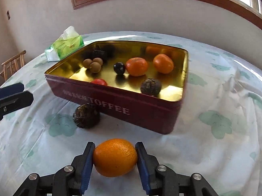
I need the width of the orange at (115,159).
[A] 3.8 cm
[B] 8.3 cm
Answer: [A]
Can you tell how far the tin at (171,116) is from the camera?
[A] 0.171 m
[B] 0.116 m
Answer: [B]
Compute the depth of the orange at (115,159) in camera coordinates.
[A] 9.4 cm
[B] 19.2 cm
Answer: [A]
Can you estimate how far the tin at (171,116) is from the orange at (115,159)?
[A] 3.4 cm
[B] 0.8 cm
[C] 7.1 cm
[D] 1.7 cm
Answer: [C]
